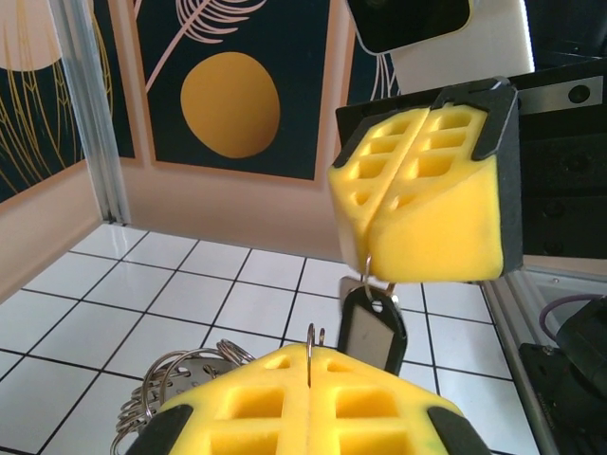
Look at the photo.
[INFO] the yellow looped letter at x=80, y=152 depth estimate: not in this picture
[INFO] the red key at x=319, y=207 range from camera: no red key in this image
